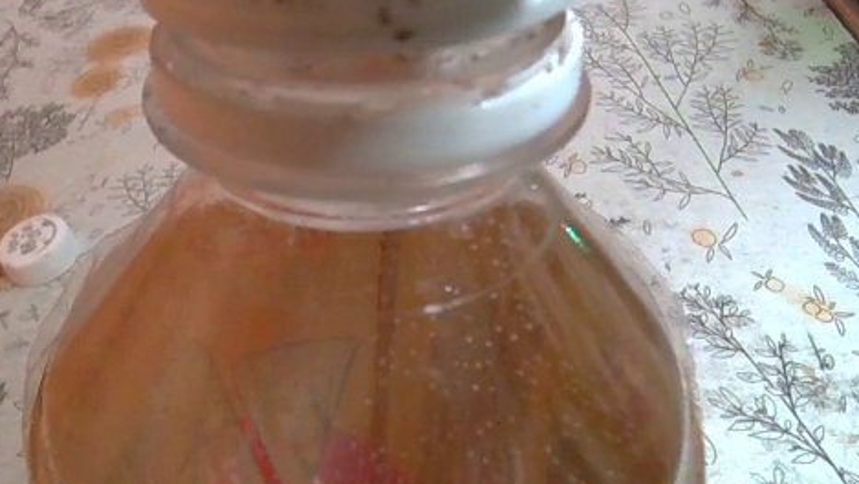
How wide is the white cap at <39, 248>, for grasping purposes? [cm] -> 3.0 cm
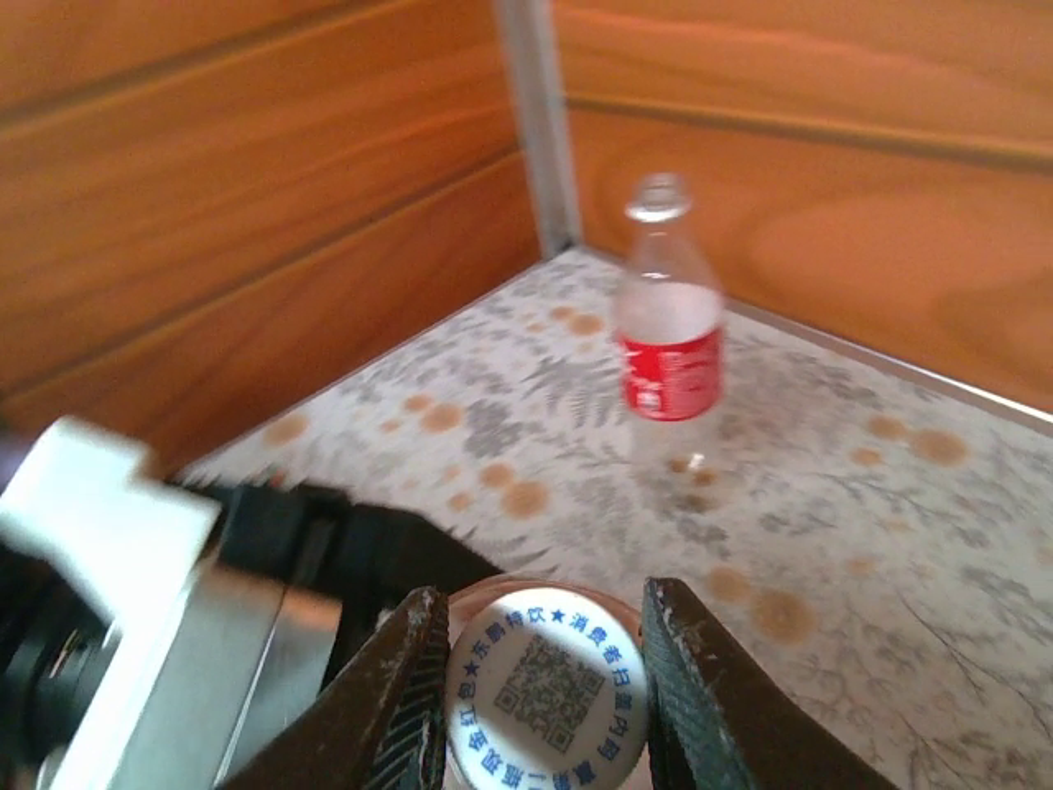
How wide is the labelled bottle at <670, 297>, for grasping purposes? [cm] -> 6.5 cm
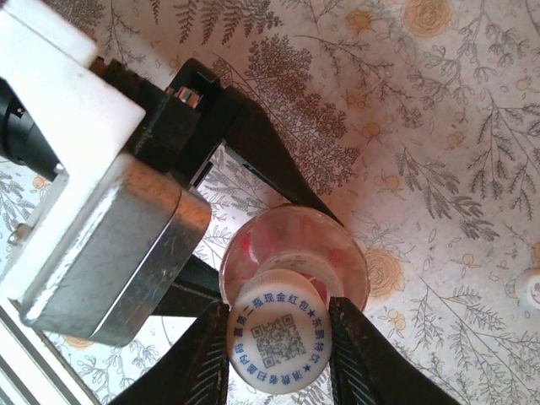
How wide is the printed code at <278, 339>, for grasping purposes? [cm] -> 1.1 cm
